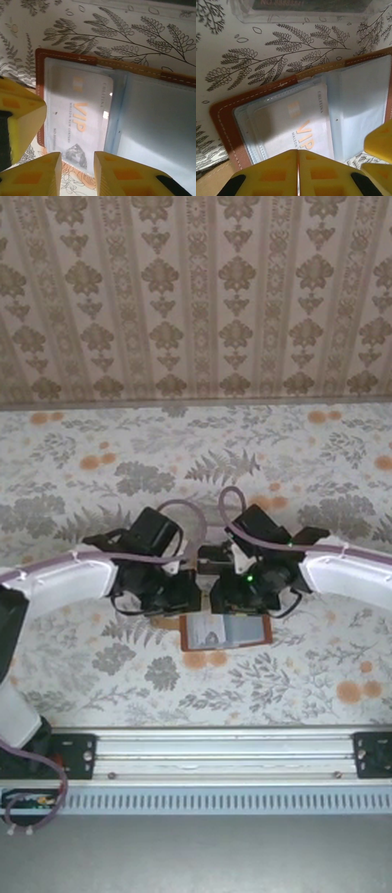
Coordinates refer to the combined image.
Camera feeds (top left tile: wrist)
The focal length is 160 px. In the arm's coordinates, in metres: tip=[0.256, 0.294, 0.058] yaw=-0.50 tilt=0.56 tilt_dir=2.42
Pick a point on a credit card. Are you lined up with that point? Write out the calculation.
Credit card: pixel (83, 118)
Where the gripper would land: (100, 132)
Offset right in the picture ≈ -0.015 m
Offset up in the picture ≈ 0.007 m
Picture right, in the arm's axes = (cos(yaw), sin(yaw)) = (cos(-0.50), sin(-0.50)) = (0.878, -0.479)
Picture up, in the arm's axes = (-sin(yaw), cos(yaw)) = (0.479, 0.878)
Move = offset right × picture right + offset up × picture up = -0.015 × (0.878, -0.479) + 0.007 × (0.479, 0.878) = (-0.010, 0.013) m
Target = tip + move = (0.256, 0.294) + (-0.010, 0.013) = (0.246, 0.307) m
Distance to move = √((-0.010)² + 0.013²) = 0.016 m
Lined up (within 0.02 m)? 0.016 < 0.02, so yes
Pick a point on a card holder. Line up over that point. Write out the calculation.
Card holder: pixel (40, 69)
Where the gripper would land: (100, 132)
Offset right in the picture ≈ -0.062 m
Offset up in the picture ≈ 0.042 m
Picture right, in the arm's axes = (cos(yaw), sin(yaw)) = (cos(-0.50), sin(-0.50)) = (0.878, -0.479)
Picture up, in the arm's axes = (-sin(yaw), cos(yaw)) = (0.479, 0.878)
Move = offset right × picture right + offset up × picture up = -0.062 × (0.878, -0.479) + 0.042 × (0.479, 0.878) = (-0.034, 0.067) m
Target = tip + move = (0.256, 0.294) + (-0.034, 0.067) = (0.222, 0.361) m
Distance to move = √((-0.034)² + 0.067²) = 0.075 m
Lined up before moving (within 0.02 m)? 0.075 ≥ 0.02, so no
